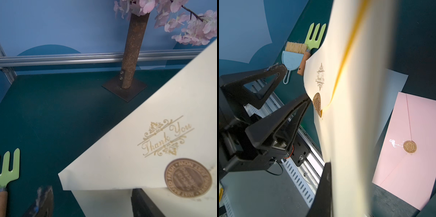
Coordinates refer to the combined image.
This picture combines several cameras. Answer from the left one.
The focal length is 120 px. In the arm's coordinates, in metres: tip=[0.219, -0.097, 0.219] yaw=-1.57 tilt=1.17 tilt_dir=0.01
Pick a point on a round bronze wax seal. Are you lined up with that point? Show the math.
Round bronze wax seal: pixel (188, 178)
Spot straight below the gripper: (93, 213)
Offset right in the image: about 0.059 m
Offset up in the image: about -0.002 m
Image right, in the arm's axes = (cos(yaw), sin(yaw)) = (cos(-1.57), sin(-1.57)) = (0.001, -1.000)
Image up, in the arm's axes = (-sin(yaw), cos(yaw)) = (1.000, 0.001)
Move = offset right * image right + offset up * image up = 0.059 * (0.001, -1.000) + (-0.002) * (1.000, 0.001) = (-0.002, -0.059) m
New position = tip + move = (0.219, -0.097) + (-0.002, -0.059) = (0.217, -0.156) m
Distance to move = sqrt((-0.002)^2 + (-0.059)^2) = 0.059 m
Lined up (within 0.02 m)? 0.059 >= 0.02, so no
